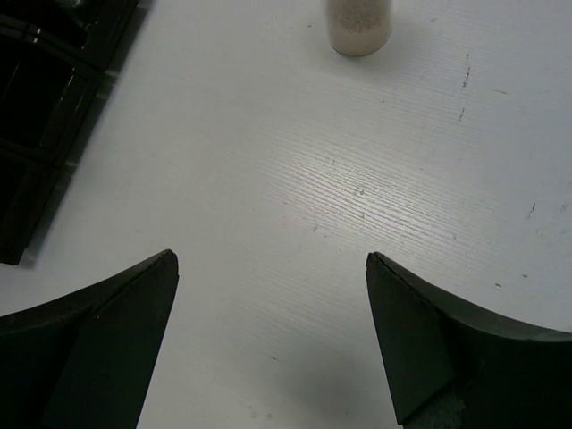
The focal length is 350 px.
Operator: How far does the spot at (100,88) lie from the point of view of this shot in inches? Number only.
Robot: 16.9
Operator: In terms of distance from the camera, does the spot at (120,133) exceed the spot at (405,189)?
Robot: yes
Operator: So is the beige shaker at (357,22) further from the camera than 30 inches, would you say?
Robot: no
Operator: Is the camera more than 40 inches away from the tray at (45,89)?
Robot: no
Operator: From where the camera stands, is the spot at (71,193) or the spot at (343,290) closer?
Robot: spot at (343,290)
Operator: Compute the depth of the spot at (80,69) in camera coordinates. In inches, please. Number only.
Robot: 15.1
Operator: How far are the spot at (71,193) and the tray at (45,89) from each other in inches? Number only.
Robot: 5.9
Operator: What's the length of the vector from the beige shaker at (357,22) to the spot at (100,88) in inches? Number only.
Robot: 12.6
